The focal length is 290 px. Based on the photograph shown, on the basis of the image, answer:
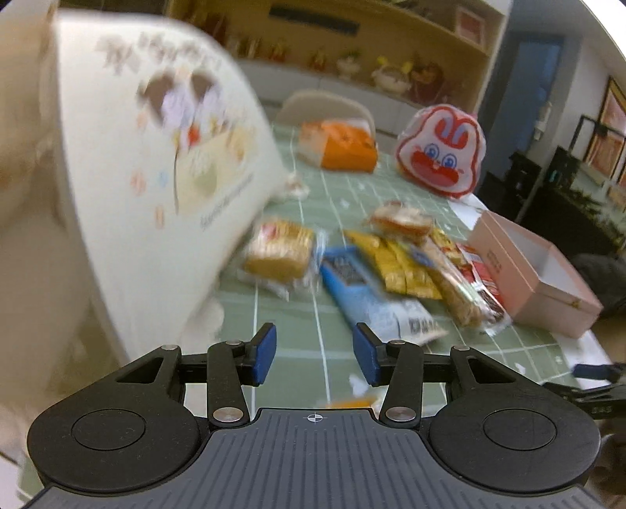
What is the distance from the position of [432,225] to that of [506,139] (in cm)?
289.6

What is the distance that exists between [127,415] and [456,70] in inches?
77.08

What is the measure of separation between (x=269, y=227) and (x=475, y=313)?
21.9 centimetres

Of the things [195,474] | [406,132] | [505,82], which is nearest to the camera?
[195,474]

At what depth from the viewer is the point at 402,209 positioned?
1.191 feet

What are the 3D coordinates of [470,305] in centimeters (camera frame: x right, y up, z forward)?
(15.7, -4.7, 26.2)

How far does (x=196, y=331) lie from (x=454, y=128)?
653mm

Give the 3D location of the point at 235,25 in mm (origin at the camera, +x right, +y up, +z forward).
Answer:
(-422, 1263, 1170)

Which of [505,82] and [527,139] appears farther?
[505,82]

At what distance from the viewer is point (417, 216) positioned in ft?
1.146

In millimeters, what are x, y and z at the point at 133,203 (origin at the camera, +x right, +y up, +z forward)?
(-103, 31, 143)

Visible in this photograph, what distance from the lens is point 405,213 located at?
35.6 cm

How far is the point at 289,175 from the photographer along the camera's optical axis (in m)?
0.448

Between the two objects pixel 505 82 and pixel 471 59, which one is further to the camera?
pixel 505 82

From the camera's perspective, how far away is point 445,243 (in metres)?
0.375

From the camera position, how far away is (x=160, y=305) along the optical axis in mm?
155

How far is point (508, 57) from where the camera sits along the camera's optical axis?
2.101 meters

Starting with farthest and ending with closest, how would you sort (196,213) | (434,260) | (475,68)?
1. (475,68)
2. (434,260)
3. (196,213)

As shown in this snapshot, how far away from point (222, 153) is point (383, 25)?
63.93 inches

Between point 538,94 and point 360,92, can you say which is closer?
point 360,92

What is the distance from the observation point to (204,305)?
8.20 inches

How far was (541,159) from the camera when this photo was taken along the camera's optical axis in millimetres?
1773

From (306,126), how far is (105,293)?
1.709ft
